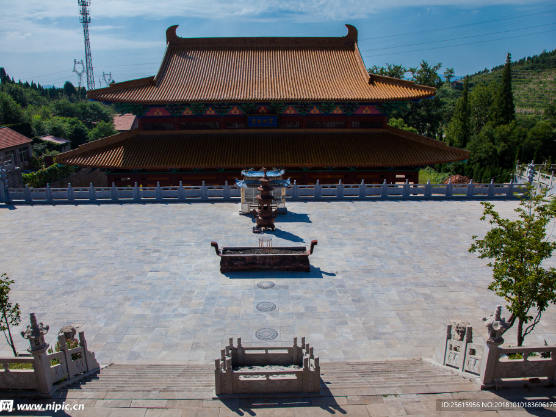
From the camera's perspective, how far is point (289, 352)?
788cm

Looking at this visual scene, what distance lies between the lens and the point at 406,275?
13.4 meters

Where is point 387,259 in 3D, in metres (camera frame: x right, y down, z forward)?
(4.07, 1.91, 14.65)

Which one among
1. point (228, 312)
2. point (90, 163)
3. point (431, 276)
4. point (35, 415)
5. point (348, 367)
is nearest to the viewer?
point (35, 415)

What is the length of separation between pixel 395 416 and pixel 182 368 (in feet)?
14.4

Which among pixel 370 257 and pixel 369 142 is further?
pixel 369 142

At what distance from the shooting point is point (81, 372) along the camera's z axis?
8.02 meters

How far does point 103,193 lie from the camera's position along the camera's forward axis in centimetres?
2235

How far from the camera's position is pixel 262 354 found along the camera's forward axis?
25.9 ft

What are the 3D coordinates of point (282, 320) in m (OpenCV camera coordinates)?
(0.13, 3.03, 10.52)

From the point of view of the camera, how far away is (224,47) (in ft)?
94.2

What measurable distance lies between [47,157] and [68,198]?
800 inches

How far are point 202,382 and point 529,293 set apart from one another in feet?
22.7

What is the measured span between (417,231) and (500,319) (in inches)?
421

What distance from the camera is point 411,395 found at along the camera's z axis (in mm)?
7310

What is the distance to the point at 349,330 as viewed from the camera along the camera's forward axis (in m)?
10.2

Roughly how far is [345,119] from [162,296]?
18.1m

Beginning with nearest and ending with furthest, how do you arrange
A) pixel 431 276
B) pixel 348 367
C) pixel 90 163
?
1. pixel 348 367
2. pixel 431 276
3. pixel 90 163

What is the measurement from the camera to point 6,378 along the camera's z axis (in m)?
7.15

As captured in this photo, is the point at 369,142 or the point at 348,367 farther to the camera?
the point at 369,142

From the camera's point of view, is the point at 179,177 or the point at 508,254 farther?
the point at 179,177

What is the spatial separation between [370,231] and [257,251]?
239 inches

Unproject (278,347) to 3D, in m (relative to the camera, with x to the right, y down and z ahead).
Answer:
(0.01, 2.79, 7.86)
